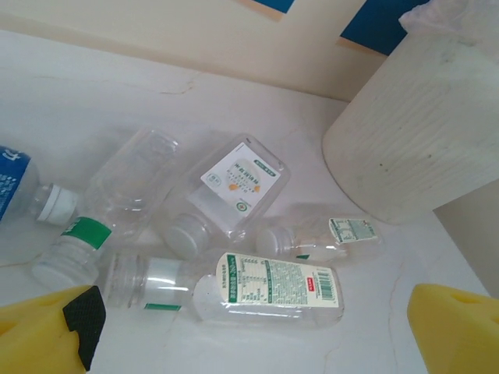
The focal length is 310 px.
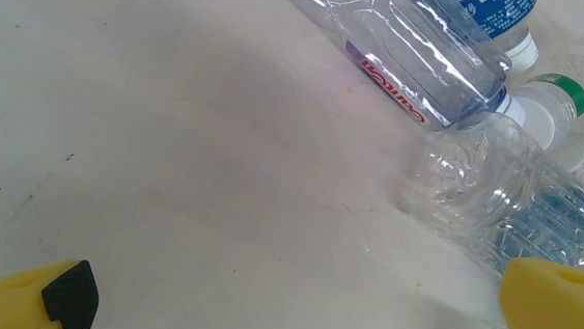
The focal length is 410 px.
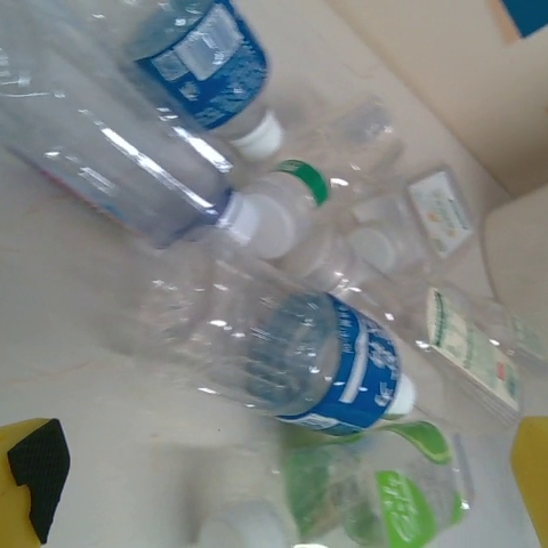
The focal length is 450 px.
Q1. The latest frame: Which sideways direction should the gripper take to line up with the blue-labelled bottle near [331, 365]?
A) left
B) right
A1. B

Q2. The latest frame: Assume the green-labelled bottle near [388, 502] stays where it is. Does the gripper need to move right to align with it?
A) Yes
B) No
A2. A

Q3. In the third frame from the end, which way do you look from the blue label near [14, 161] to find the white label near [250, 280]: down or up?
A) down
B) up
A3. A

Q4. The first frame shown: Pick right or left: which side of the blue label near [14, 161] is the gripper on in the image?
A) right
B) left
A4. A

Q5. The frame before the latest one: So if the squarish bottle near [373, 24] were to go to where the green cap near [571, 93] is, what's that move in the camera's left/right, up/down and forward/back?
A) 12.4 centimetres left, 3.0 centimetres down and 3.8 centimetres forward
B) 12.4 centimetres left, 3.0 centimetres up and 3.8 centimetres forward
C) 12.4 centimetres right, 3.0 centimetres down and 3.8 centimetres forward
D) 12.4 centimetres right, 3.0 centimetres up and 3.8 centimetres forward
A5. C

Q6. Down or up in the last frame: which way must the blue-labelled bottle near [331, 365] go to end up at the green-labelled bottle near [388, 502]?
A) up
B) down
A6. B

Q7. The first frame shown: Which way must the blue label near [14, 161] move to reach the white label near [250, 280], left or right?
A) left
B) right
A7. B

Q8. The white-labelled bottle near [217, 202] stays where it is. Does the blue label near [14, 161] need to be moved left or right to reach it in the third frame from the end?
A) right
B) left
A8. A

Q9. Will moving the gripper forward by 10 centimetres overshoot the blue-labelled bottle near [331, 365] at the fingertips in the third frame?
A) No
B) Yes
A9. B

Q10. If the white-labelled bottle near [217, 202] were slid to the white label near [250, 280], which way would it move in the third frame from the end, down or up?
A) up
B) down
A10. B

